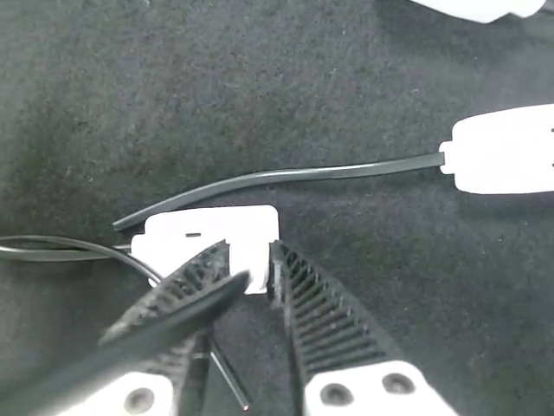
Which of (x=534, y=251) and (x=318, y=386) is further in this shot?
(x=534, y=251)

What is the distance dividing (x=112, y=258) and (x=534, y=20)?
19.1cm

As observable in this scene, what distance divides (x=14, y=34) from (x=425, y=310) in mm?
197

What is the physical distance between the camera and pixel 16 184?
15.9 cm

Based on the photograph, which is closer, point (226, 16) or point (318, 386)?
point (318, 386)

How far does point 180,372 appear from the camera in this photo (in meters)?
0.08

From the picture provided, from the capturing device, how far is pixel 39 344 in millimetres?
163

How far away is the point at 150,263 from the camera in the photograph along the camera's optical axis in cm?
13.5

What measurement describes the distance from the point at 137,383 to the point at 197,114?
0.11 meters

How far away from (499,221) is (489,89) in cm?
5.1

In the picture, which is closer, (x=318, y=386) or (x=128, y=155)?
(x=318, y=386)

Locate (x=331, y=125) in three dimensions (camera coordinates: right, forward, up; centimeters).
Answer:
(2.3, 15.5, 3.0)

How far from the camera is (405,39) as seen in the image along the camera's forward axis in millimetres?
153

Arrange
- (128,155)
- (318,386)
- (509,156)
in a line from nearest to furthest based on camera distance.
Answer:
(318,386) → (509,156) → (128,155)

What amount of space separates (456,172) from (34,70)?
0.17 m

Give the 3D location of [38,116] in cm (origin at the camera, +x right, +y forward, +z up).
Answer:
(-9.3, 15.7, 3.4)

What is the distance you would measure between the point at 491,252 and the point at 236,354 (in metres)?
0.11

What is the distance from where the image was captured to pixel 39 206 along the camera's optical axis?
16.0 centimetres

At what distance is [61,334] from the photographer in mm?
163

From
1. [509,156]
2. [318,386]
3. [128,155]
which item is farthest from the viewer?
[128,155]

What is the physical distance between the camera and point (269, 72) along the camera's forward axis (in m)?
0.15

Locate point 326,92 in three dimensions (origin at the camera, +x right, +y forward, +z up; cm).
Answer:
(2.2, 15.5, 4.3)

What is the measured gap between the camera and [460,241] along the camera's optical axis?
0.16 m
